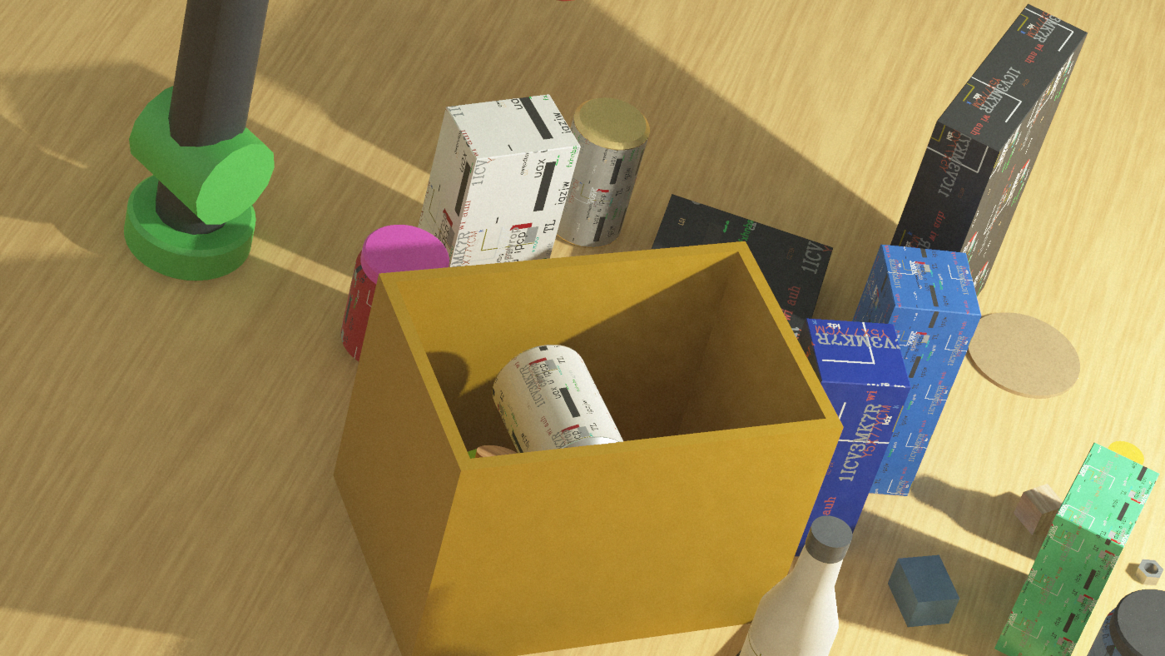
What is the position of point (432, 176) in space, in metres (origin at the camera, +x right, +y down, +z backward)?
(-0.124, -0.125, -2.590)

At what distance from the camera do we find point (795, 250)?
2.708m

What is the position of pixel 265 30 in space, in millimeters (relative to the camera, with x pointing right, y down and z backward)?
(-287, -270, -2841)

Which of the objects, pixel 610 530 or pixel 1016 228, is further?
pixel 1016 228

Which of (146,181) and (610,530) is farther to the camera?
(146,181)

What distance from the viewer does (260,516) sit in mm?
2416

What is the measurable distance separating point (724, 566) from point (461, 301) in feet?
0.929

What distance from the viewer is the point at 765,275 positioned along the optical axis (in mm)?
2677

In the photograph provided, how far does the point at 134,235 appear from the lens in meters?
2.577

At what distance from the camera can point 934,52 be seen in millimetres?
3029

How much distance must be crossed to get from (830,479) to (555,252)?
0.387 metres

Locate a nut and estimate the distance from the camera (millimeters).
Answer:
(1150,568), 2574 millimeters

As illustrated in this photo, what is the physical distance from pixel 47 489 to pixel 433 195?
42.1 cm

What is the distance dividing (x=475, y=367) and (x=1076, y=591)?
0.492 m

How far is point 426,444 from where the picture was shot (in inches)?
88.61

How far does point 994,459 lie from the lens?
8.644 ft

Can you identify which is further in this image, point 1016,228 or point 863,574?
point 1016,228

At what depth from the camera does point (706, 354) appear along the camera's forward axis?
2489mm
